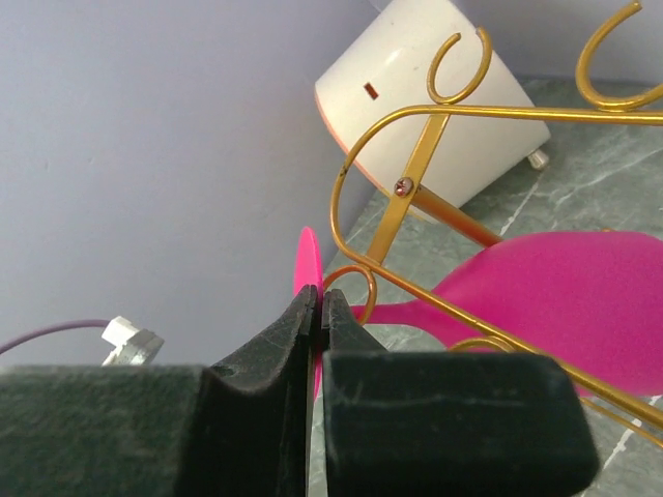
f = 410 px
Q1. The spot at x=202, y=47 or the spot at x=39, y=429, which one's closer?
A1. The spot at x=39, y=429

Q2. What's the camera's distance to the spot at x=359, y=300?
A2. Approximately 66.7 cm

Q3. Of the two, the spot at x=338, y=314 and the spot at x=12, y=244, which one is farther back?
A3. The spot at x=12, y=244

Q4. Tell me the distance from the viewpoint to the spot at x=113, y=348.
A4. Approximately 67.1 cm

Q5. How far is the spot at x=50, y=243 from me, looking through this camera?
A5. Approximately 56.9 cm

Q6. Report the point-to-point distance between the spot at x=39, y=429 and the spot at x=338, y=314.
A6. Approximately 8.6 cm

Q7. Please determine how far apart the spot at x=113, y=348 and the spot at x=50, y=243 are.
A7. Approximately 20.4 cm

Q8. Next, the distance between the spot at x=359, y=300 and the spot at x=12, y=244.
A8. Approximately 50.1 cm

